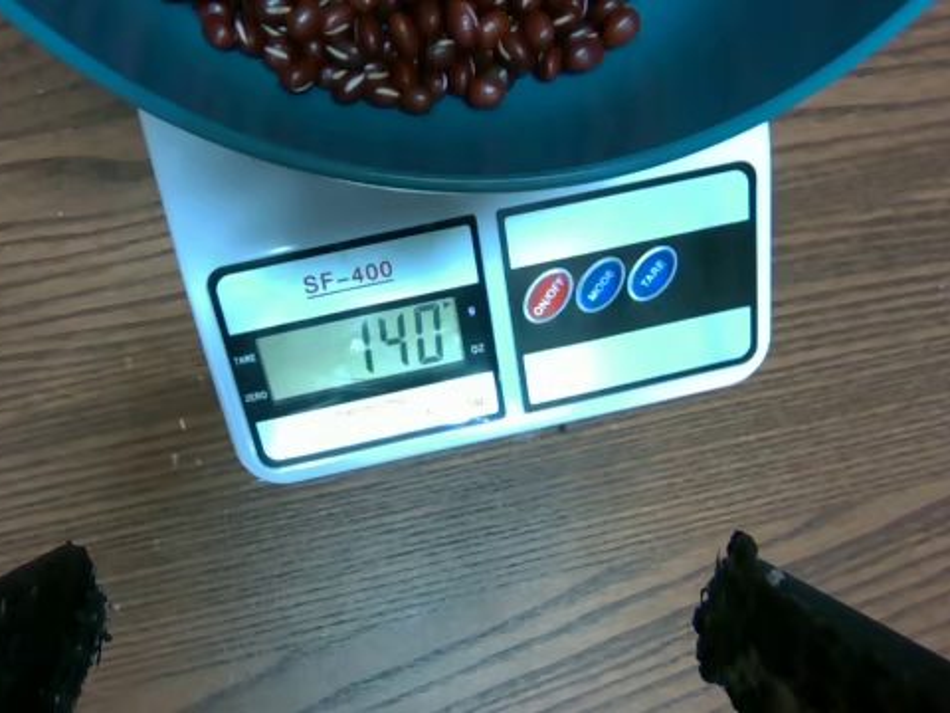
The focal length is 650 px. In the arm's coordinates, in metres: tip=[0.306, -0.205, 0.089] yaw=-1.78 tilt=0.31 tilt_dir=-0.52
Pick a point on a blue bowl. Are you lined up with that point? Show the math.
Blue bowl: pixel (727, 60)
Going straight down, the gripper lands at: (385, 430)
Gap right in the picture ≈ 0.053 m
Gap up in the picture ≈ 0.080 m
Picture right, in the arm's axes = (cos(yaw), sin(yaw)) = (cos(-1.78), sin(-1.78)) = (-0.208, -0.978)
Picture up, in the arm's axes = (-sin(yaw), cos(yaw)) = (0.978, -0.208)
Move = gap right × picture right + gap up × picture up = 0.053 × (-0.208, -0.978) + 0.080 × (0.978, -0.208) = (0.067, -0.068) m
Target = tip + move = (0.306, -0.205) + (0.067, -0.068) = (0.373, -0.273) m
Length of the move = √(0.067² + (-0.068)²) = 0.095 m
Lined up (within 0.02 m)? 0.095 ≥ 0.02, so no
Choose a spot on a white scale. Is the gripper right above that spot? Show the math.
White scale: pixel (428, 323)
Going straight down, the gripper lands at: (385, 430)
Gap right in the picture ≈ 0.011 m
Gap up in the picture ≈ 0.030 m
Picture right, in the arm's axes = (cos(yaw), sin(yaw)) = (cos(-1.78), sin(-1.78)) = (-0.208, -0.978)
Picture up, in the arm's axes = (-sin(yaw), cos(yaw)) = (0.978, -0.208)
Move = gap right × picture right + gap up × picture up = 0.011 × (-0.208, -0.978) + 0.030 × (0.978, -0.208) = (0.027, -0.017) m
Target = tip + move = (0.306, -0.205) + (0.027, -0.017) = (0.333, -0.222) m
Length of the move = √(0.027² + (-0.017)²) = 0.032 m
Lined up (within 0.02 m)? 0.032 ≥ 0.02, so no
